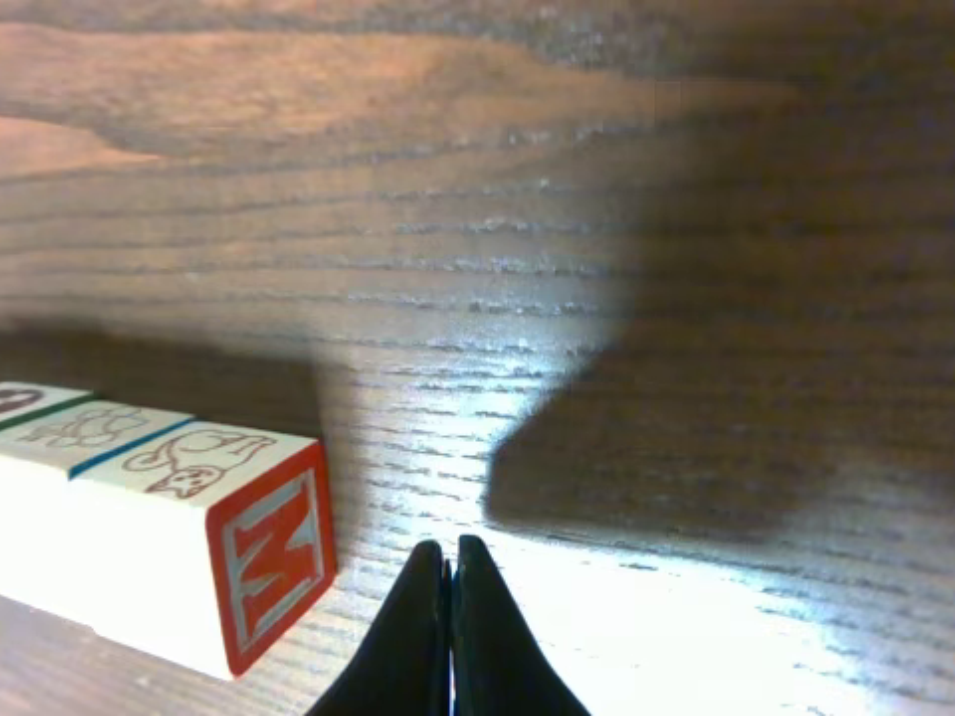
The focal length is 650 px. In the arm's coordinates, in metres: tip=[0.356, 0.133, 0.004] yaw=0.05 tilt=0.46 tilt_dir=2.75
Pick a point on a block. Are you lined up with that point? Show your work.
Block: pixel (197, 585)
Spot straight below the gripper: (473, 545)
Gap right in the picture ≈ -0.032 m
Gap up in the picture ≈ 0.001 m
Picture right, in the arm's axes = (cos(yaw), sin(yaw)) = (cos(0.05), sin(0.05)) = (0.999, 0.050)
Picture up, in the arm's axes = (-sin(yaw), cos(yaw)) = (-0.050, 0.999)
Move = gap right × picture right + gap up × picture up = -0.032 × (0.999, 0.050) + 0.001 × (-0.050, 0.999) = (-0.032, -0.001) m
New position = tip + move = (0.356, 0.133) + (-0.032, -0.001) = (0.324, 0.132) m
Distance to move = √((-0.032)² + (-0.001)²) = 0.032 m
Lined up (within 0.02 m)? 0.032 ≥ 0.02, so no
